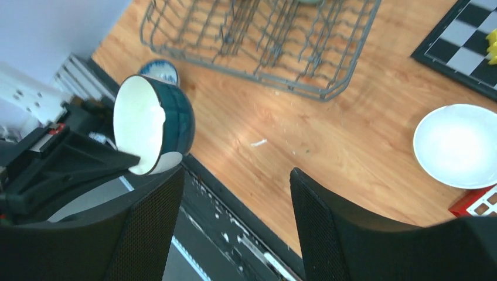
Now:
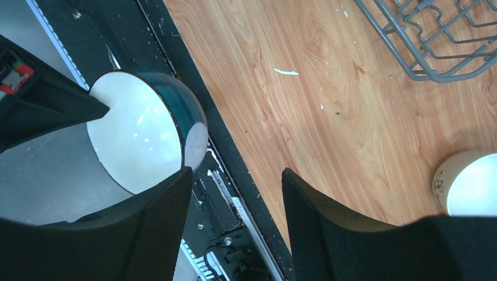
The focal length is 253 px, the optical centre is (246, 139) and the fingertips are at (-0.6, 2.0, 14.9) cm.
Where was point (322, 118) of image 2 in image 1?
[299, 160]
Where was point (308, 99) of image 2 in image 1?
[282, 152]
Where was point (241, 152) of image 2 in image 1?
[254, 211]
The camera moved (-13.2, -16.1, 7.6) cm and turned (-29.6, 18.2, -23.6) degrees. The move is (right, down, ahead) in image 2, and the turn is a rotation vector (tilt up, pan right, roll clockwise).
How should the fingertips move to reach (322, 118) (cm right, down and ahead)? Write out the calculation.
Match in image 1: (299, 160)
Lens distortion: small
Without the rotation = (299, 160) rotated by (29.6, -18.2, 23.6) degrees = (234, 30)
Shift in x = 234 − 322 = -88 px
Pixels from centre = 234 − 246 = -12 px
Depth = (focal length × move right − pixels from centre × move ahead) ÷ shift = (253 × (-13.2) − (-12) × 7.6) ÷ (-88) = (-3339.6 − (-91.2)) ÷ (-88) = -3248.4 ÷ (-88) = 36.9 cm
Right of the camera = (x − centre x) × depth ÷ focal length = (322 − 246) × 36.9 ÷ 253 = 11.1 cm
Down from the camera = (y − centre y) × depth ÷ focal length = (118 − 139) × 36.9 ÷ 253 = -3.1 cm
From the fingertips = (right, down, depth) − fingertips = (11.1, -3.1, 36.9) − (-0.6, 2.0, 14.9) = (11.7, -5.1, 22.0) cm
Between the fingers? no
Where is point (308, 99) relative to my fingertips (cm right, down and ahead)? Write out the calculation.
Match in image 1: (282, 152)
Lens distortion: small
Without the rotation = (282, 152) rotated by (29.6, -18.2, 23.6) degrees = (221, 12)
Shift in x = 221 − 308 = -87 px
Pixels from centre = 221 − 246 = -25 px
Depth = (focal length × move right − pixels from centre × move ahead) ÷ shift = (253 × (-13.2) − (-25) × 7.6) ÷ (-87) = (-3339.6 − (-190)) ÷ (-87) = -3149.6 ÷ (-87) = 36.2 cm
Right of the camera = (x − centre x) × depth ÷ focal length = (308 − 246) × 36.2 ÷ 253 = 8.9 cm
Down from the camera = (y − centre y) × depth ÷ focal length = (99 − 139) × 36.2 ÷ 253 = -5.7 cm
From the fingertips = (right, down, depth) − fingertips = (8.9, -5.7, 36.2) − (-0.6, 2.0, 14.9) = (9.5, -7.7, 21.3) cm
Between the fingers? no
